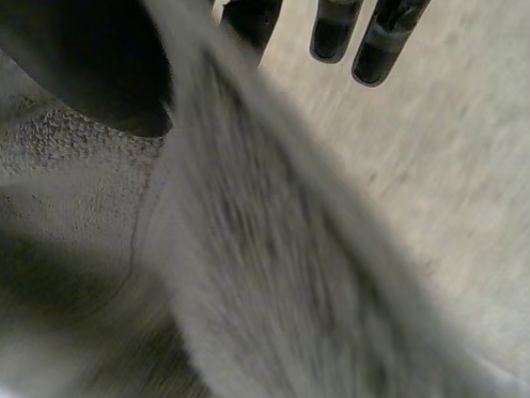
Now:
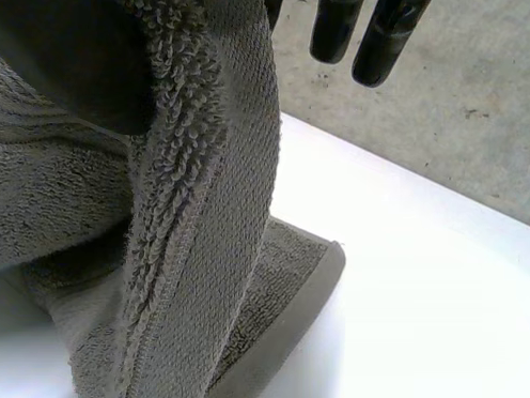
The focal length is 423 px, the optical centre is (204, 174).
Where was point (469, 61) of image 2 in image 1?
out of view
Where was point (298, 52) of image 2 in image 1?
[395, 233]
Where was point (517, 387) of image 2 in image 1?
out of view
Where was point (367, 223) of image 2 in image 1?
out of view
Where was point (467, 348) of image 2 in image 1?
out of view
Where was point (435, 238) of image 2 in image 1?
out of view
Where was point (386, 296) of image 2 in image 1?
out of view
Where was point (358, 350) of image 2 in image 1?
out of view
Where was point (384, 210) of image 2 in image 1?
out of view
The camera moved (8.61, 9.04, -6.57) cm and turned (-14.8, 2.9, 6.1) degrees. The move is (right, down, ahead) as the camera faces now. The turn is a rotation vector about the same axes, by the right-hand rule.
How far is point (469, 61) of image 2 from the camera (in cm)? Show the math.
Same point in image 1: out of view, so can't triangulate
Estimated depth ≈ 54.8 cm
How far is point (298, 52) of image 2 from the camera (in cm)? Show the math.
Same point in image 1: (395, 233)
Lens distortion: small
With the camera's turn undone = (395, 233) rotated by (14.8, -2.9, -6.1) degrees = (370, 104)
Shift in x = 370 − 298 = 72 px
Pixels from centre = 370 − 204 = 166 px
Depth = (focal length × move right − pixels from centre × move ahead) ÷ shift = (423 × 8.61 − 166 × (-6.57)) ÷ 72 = (3642.03 − (-1090.62)) ÷ 72 = 4732.65 ÷ 72 = 65.7 cm
